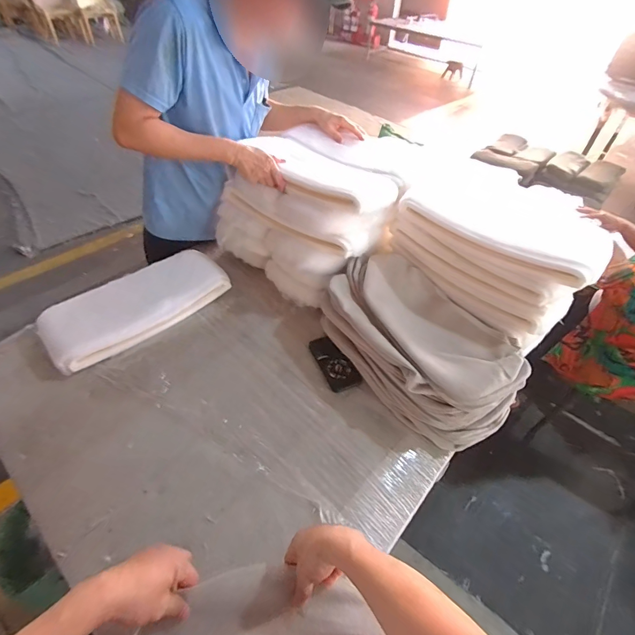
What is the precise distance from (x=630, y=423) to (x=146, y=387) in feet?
6.473

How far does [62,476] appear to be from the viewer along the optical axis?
70.6 centimetres

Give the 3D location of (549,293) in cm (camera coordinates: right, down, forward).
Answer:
(49.7, -5.2, 77.9)

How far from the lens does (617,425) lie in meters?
1.640

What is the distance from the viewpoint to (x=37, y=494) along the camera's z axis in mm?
677

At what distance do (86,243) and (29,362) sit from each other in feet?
6.252

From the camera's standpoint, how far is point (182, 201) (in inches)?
42.64

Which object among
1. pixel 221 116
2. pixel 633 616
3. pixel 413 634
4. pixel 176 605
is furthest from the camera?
pixel 633 616

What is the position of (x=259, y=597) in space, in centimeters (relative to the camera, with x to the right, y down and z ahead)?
(-8.3, 40.2, 52.1)

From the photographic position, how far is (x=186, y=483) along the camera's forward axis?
0.706 m

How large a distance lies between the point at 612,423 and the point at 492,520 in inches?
30.30

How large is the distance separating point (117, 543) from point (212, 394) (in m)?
0.316

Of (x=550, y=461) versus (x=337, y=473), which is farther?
(x=550, y=461)

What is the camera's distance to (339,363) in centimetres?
93.4

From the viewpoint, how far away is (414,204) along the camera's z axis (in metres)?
0.912

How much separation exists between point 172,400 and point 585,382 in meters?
1.362

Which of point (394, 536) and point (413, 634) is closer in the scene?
point (413, 634)

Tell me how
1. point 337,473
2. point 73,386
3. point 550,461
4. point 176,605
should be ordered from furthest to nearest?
point 550,461 > point 73,386 > point 337,473 > point 176,605

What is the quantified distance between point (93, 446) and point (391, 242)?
3.013 feet

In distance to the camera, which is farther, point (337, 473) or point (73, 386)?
point (73, 386)

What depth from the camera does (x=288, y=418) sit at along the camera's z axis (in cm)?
81.1

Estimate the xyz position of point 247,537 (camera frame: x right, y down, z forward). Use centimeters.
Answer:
(-12.7, 39.7, 65.4)

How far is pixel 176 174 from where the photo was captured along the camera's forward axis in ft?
3.307
